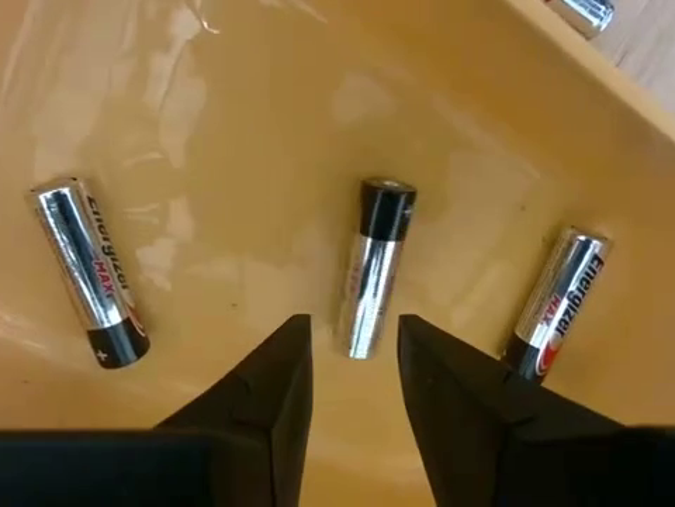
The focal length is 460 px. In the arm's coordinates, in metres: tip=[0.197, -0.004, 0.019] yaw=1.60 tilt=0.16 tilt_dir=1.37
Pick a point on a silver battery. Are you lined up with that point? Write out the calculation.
Silver battery: at (374, 261)
Going straight down, the gripper lands at: (339, 290)
Gap right in the picture ≈ 0.009 m
Gap up in the picture ≈ 0.010 m
Picture right, in the arm's axes = (cos(yaw), sin(yaw)) = (cos(1.60), sin(1.60)) = (-0.029, 1.000)
Picture up, in the arm's axes = (-sin(yaw), cos(yaw)) = (-1.000, -0.029)
Move = gap right · picture right + gap up · picture up = 0.009 · (-0.029, 1.000) + 0.010 · (-1.000, -0.029) = (-0.010, 0.009) m
Target = tip + move = (0.197, -0.004) + (-0.010, 0.009) = (0.187, 0.005) m
Distance to move = √((-0.010)² + 0.009²) = 0.013 m
Lined up (within 0.02 m)? 0.013 < 0.02, so yes
